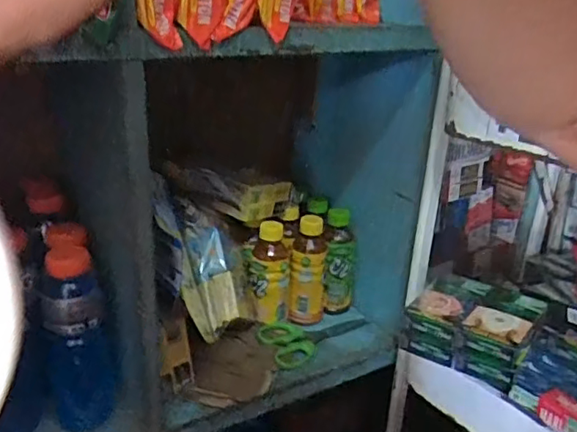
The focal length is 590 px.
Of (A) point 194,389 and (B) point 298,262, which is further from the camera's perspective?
(B) point 298,262

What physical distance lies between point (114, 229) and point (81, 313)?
88 mm

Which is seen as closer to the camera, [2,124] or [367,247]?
[2,124]

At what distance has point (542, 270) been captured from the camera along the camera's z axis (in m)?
0.76

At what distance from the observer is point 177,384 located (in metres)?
0.65

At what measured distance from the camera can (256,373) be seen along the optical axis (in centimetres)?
70.0

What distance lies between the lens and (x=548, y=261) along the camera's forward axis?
766 millimetres

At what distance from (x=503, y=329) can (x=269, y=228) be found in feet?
1.04

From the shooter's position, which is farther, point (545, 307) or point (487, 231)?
point (487, 231)

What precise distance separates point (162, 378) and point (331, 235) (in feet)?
1.02

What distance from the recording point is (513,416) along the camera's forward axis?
1.876ft

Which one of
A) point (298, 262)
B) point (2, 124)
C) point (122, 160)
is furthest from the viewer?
point (298, 262)

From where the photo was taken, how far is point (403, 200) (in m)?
0.75

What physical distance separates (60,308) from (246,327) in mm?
261

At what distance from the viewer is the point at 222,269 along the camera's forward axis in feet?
2.32

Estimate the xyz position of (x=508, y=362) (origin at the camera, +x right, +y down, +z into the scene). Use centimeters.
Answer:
(20.2, 13.5, 54.3)

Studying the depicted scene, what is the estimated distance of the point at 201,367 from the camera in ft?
2.21

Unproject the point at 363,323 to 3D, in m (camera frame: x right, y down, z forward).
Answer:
(0.107, 0.154, 0.845)

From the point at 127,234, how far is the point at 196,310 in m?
0.12

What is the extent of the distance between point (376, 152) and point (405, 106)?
105mm

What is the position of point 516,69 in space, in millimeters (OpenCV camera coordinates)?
(90, -58, 233)

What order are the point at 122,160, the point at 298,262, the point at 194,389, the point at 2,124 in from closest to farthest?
1. the point at 122,160
2. the point at 2,124
3. the point at 194,389
4. the point at 298,262

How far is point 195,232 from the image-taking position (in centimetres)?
72.8
